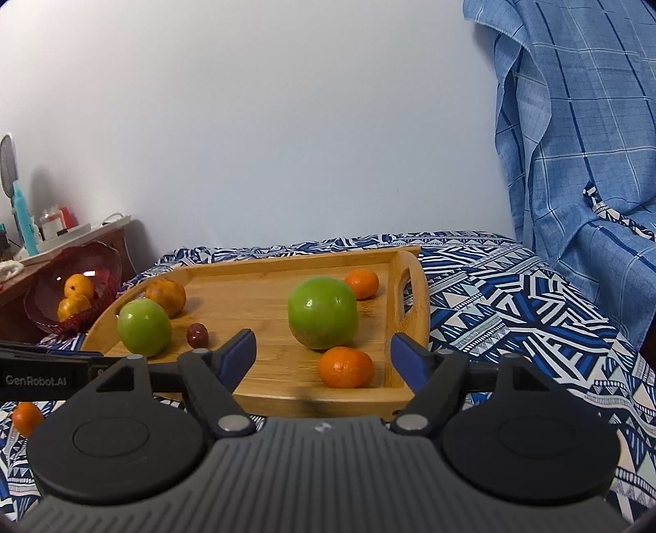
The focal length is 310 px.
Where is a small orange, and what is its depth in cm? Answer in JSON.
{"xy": [345, 367], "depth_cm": 18.0}
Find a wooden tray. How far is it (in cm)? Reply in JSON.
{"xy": [228, 297], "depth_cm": 36.8}
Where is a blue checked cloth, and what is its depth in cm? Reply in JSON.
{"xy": [550, 108], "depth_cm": 36.3}
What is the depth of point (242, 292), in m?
0.375
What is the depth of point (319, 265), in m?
0.408
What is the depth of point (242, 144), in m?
0.632
